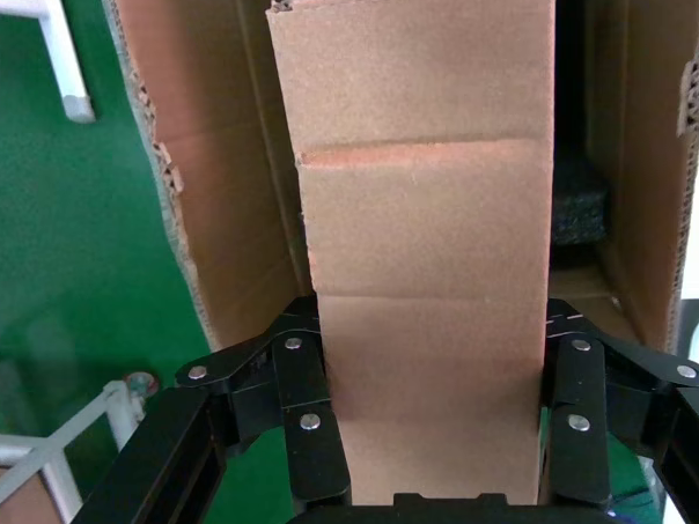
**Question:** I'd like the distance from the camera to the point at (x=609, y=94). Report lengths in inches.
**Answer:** roughly 15.6 in

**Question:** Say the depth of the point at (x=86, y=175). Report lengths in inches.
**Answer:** roughly 51.3 in

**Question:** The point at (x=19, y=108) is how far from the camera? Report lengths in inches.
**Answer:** roughly 50.2 in

